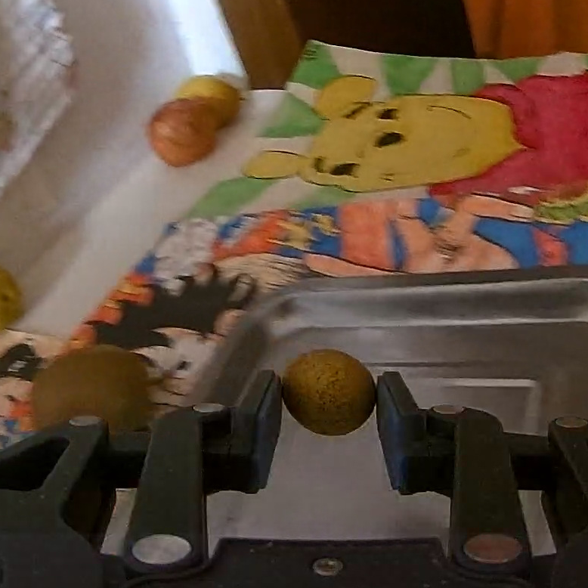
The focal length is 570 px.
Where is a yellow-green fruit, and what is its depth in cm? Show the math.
Position in the image: (328, 389)
Edges: (298, 421), (358, 361)
Apparent size = √((358 − 298)² + (421 − 361)²) = 85 px
Actual size ≈ 2.0 cm
Distance from the camera = focal length × actual size / apparent size = 570 × 2.0 / 85 = 13.4 cm
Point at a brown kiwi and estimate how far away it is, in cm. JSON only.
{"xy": [105, 382], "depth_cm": 24.1}
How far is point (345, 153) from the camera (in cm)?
43.5
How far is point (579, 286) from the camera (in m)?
0.22
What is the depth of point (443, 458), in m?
0.09
